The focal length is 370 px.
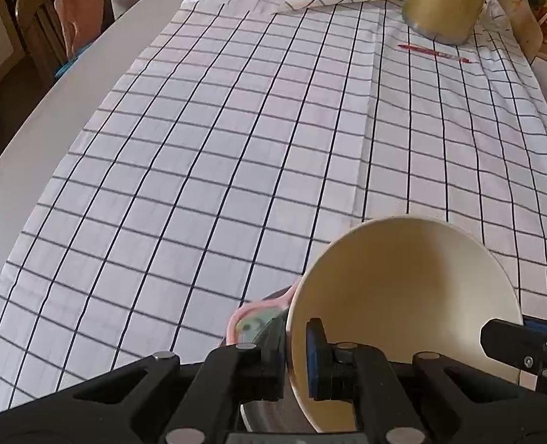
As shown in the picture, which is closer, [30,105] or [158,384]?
[158,384]

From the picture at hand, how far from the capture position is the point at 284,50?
21.32 inches

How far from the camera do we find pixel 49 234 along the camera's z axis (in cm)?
36.4

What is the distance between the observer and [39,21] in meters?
0.767

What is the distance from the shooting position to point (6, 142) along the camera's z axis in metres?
1.445

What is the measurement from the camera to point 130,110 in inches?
18.19

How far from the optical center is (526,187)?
427 millimetres

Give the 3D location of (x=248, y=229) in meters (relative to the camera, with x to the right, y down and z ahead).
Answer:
(-0.026, 0.007, 0.378)

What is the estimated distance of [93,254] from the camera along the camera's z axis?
0.356m

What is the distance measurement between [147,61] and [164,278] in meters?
0.357

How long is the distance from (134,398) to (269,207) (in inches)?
12.89

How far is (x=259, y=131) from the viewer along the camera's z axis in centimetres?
44.8

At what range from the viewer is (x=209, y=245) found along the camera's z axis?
0.367m

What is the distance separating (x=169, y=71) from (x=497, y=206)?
484mm

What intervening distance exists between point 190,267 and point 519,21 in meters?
0.873

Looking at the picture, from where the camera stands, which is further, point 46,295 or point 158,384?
point 46,295

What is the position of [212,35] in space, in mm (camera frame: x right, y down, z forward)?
(-103, -308, 560)

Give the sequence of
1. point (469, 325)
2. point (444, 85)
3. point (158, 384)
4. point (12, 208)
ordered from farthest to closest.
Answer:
point (444, 85), point (12, 208), point (469, 325), point (158, 384)

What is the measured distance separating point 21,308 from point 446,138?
0.553m

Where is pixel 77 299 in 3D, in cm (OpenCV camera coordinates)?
(-19.4, 7.4, 33.0)

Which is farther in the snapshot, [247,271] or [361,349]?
[247,271]

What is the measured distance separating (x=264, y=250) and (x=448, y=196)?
0.227 meters

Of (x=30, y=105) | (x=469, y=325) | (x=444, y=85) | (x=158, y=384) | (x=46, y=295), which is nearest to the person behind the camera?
(x=158, y=384)
